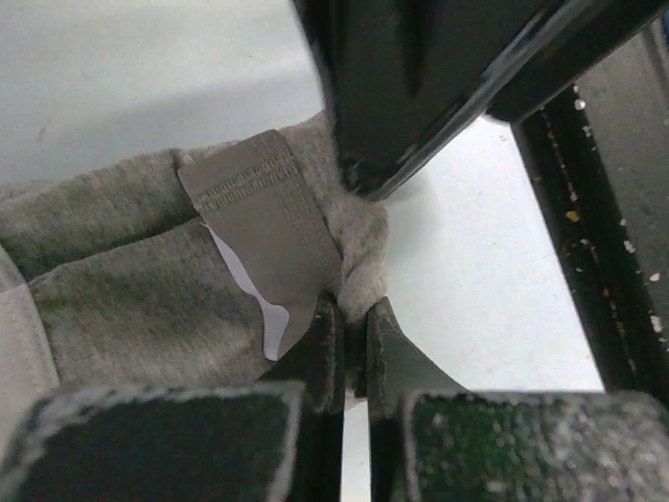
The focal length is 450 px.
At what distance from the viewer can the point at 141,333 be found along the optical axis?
13.8cm

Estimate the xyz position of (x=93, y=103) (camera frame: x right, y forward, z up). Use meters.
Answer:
(-0.087, 0.168, 0.054)

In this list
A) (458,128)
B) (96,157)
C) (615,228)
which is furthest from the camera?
(615,228)

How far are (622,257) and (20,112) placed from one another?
0.245 meters

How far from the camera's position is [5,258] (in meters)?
0.129

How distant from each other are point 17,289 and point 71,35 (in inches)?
3.85

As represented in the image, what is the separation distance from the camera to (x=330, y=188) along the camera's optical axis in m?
0.133

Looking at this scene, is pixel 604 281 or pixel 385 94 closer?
pixel 385 94

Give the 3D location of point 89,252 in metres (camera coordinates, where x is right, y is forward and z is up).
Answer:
(-0.072, 0.138, 0.000)

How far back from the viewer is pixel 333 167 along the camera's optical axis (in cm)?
13.3

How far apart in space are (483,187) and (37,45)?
6.92 inches

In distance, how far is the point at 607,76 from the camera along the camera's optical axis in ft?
0.635

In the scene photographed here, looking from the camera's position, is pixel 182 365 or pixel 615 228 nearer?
pixel 182 365

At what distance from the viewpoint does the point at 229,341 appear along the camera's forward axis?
14.7cm

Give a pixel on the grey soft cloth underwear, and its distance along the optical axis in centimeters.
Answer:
(119, 283), 13.7 centimeters

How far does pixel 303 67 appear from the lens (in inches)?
7.05

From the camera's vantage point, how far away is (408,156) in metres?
0.091

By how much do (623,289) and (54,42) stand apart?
0.249 m
